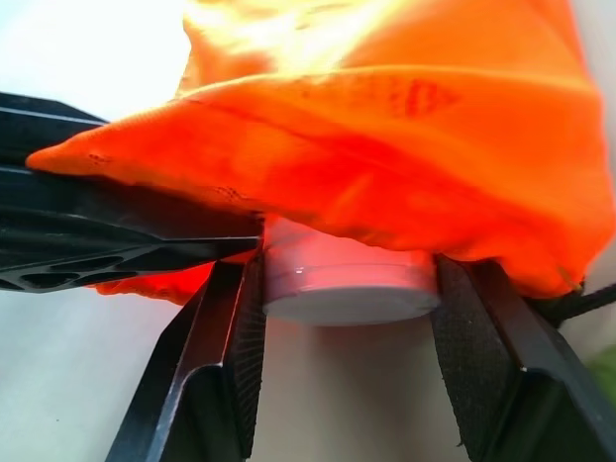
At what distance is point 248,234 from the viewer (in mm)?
69

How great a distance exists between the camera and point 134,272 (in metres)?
0.072

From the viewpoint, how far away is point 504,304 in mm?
64

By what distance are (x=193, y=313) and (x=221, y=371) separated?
1.3 centimetres

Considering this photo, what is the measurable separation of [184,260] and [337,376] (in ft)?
0.164

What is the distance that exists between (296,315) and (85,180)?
0.051 metres

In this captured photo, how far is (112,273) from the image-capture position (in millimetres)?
70

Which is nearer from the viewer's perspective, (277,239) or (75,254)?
(75,254)

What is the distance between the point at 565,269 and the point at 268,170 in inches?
2.39

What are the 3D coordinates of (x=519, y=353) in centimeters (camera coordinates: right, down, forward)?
(3.1, 1.8, 5.7)

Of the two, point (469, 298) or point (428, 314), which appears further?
point (428, 314)

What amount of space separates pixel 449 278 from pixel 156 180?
5.7cm

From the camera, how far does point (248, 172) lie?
61 mm

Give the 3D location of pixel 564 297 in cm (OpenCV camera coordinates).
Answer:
(5.9, 1.5, 8.9)

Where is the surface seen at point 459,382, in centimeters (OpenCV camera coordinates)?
(2.9, 2.9, 7.4)

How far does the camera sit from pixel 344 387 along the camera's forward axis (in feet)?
0.311

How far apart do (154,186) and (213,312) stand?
0.91 inches

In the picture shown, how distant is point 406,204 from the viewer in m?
0.061

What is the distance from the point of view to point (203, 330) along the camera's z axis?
63 mm

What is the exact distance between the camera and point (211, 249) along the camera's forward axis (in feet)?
0.229
